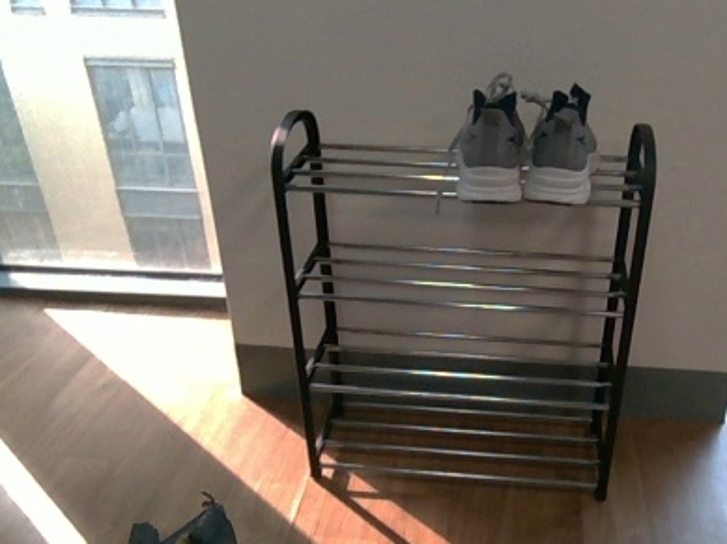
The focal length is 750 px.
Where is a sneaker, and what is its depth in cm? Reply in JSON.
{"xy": [563, 167], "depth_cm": 90.6}
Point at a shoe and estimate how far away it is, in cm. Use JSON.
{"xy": [488, 148], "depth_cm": 90.5}
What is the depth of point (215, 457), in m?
1.23
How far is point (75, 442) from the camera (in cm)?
127.0
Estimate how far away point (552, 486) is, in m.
1.16
